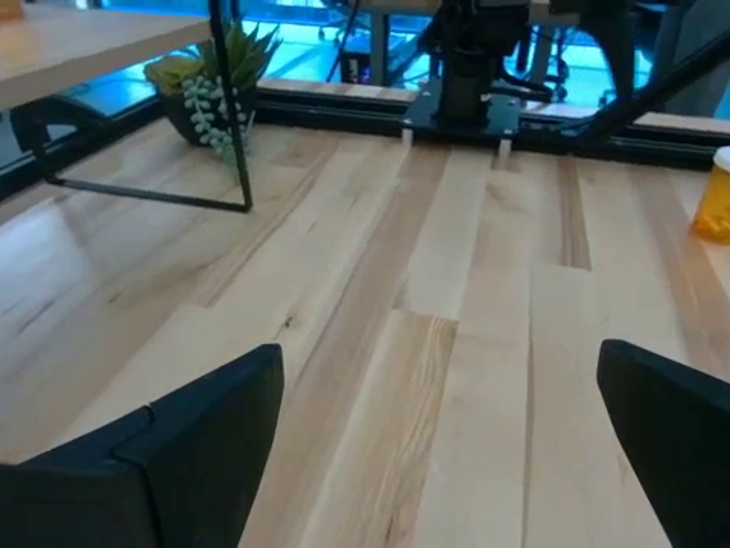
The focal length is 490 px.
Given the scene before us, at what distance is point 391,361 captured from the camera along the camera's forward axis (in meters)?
0.281

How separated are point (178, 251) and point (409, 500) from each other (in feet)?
0.835

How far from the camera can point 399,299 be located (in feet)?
1.071

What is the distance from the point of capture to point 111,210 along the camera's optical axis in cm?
42.6

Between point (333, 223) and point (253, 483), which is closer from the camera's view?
point (253, 483)

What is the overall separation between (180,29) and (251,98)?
0.218 metres

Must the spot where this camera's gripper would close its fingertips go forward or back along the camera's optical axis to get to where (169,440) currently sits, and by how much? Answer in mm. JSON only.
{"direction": "back", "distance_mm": 43}

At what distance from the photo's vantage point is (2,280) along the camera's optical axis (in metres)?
0.347

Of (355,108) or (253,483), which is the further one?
(355,108)

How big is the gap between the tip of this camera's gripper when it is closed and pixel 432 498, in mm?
132

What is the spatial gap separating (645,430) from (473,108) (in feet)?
1.607

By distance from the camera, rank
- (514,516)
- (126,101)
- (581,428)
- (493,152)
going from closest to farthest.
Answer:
1. (514,516)
2. (581,428)
3. (493,152)
4. (126,101)

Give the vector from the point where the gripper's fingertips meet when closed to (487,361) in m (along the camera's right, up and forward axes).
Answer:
(0.054, -0.030, 0.171)

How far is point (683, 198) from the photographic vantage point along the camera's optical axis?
1.440 feet

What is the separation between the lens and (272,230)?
0.400 metres

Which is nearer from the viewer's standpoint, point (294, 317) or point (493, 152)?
point (294, 317)

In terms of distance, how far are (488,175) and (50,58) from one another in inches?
14.18

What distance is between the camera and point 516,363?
27.8cm

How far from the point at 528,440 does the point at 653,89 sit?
15.95 inches

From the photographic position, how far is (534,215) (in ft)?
1.361

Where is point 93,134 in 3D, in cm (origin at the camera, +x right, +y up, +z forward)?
(-28.1, 14.5, 52.8)

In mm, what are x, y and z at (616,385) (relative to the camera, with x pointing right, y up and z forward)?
(51, -23, 96)

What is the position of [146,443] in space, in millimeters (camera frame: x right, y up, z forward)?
(-28, -22, 65)

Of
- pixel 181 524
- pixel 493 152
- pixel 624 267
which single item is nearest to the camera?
pixel 181 524

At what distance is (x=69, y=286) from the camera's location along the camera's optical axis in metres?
0.342

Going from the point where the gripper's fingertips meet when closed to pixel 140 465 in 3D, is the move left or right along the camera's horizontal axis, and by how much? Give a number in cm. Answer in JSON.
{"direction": "left", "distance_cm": 4.4}

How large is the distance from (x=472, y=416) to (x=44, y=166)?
450mm
